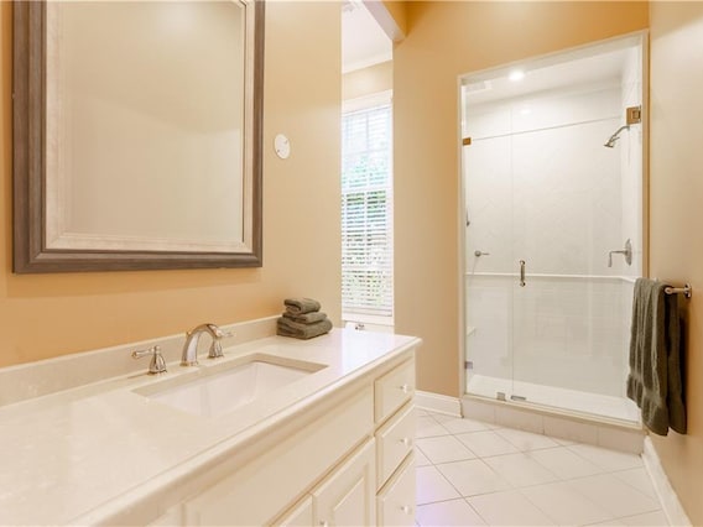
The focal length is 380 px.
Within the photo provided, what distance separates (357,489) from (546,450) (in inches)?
68.7

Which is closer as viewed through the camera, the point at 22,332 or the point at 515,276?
the point at 22,332

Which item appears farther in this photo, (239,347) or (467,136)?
(467,136)

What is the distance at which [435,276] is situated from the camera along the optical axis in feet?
9.14

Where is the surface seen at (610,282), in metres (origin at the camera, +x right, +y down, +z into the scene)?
(1.89, 0.14, 2.87)

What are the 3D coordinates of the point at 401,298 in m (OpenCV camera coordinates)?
(0.38, 0.27, 2.91)

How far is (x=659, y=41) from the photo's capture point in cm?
197

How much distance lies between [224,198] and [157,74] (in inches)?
16.1

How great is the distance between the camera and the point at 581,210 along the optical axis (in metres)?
3.00

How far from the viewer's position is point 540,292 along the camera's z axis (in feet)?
10.2

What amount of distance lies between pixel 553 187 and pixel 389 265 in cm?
151

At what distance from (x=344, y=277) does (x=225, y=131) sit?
2.71 metres

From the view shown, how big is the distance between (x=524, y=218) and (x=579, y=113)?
86cm

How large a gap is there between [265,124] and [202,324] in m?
0.81

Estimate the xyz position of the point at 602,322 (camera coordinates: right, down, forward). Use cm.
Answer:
(185, 44, 290)

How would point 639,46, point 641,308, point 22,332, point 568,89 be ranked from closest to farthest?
point 22,332 → point 641,308 → point 639,46 → point 568,89

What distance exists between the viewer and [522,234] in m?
3.11

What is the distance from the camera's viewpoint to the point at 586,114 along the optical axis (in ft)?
9.63

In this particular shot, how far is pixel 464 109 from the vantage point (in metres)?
2.74

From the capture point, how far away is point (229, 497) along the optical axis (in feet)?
2.12

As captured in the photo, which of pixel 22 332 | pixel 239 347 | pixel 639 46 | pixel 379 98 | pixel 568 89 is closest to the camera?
pixel 22 332

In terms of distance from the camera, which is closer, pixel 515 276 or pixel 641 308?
pixel 641 308

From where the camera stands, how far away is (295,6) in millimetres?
1626
